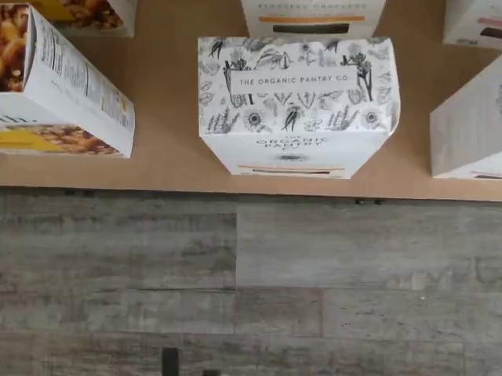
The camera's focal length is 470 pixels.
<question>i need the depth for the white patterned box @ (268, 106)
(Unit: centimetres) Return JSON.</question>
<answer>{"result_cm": 28.9}</answer>
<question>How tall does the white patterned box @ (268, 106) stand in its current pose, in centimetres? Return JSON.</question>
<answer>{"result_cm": 19.2}</answer>
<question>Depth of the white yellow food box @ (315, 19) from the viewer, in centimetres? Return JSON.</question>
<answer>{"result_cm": 42.1}</answer>
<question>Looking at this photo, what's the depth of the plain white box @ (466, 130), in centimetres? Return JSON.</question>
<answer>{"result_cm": 37.0}</answer>
